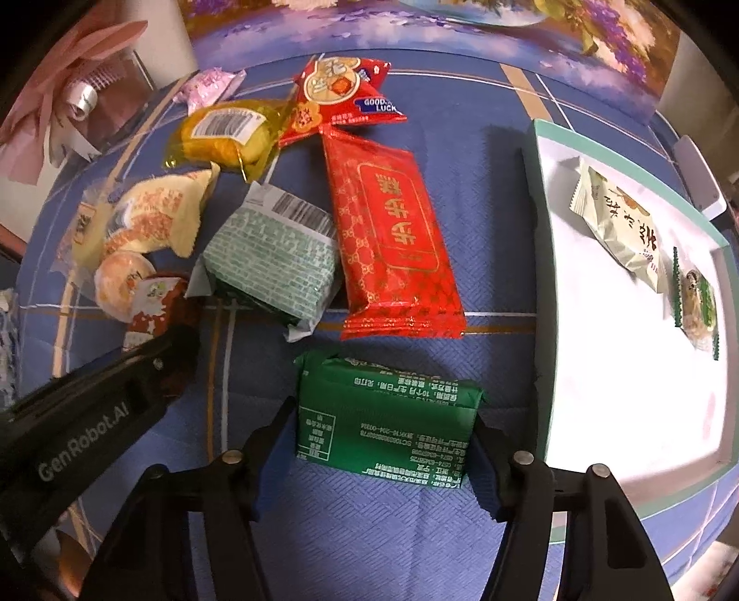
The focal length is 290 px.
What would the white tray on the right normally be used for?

Holding or carrying things

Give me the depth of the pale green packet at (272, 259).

106 mm

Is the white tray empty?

No, there are two small packets in it.

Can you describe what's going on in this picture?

A black gripper is around a dark green packet on a blue cloth, with other wrapped snacks nearby and a white tray on the right.

